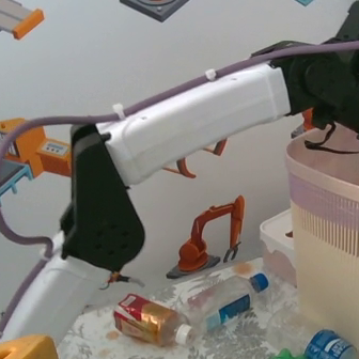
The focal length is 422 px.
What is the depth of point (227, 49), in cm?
74.9
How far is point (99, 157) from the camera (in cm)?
35.8
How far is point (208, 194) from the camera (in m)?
0.856
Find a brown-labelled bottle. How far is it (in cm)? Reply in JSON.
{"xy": [146, 318], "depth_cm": 66.2}
